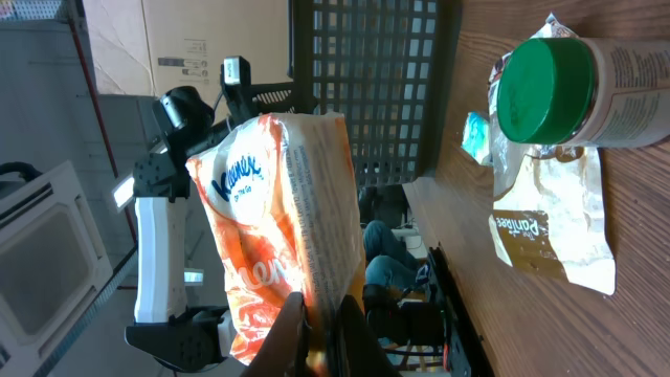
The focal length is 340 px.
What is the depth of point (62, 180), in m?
2.73
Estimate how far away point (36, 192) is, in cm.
249.6
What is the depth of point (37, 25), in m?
2.78
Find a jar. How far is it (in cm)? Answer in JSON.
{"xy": [584, 88], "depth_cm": 18.7}
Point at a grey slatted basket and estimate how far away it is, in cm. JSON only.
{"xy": [375, 51], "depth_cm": 56.4}
